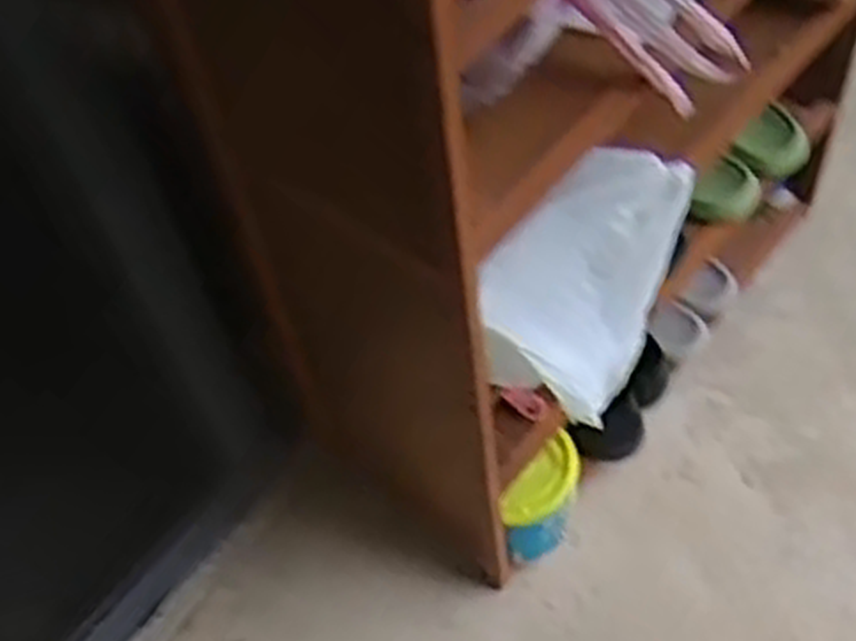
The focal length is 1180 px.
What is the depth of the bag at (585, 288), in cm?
102.3
